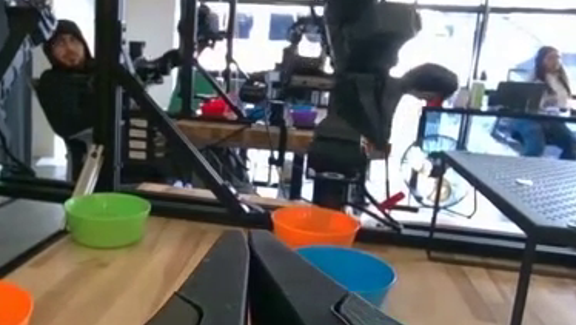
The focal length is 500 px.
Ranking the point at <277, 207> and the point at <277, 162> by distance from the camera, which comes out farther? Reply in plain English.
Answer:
the point at <277, 162>
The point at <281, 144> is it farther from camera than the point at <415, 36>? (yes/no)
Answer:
yes
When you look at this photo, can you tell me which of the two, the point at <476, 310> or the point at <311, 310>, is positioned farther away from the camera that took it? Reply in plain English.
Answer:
the point at <476, 310>
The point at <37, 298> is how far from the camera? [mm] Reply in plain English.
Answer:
About 491mm from the camera.
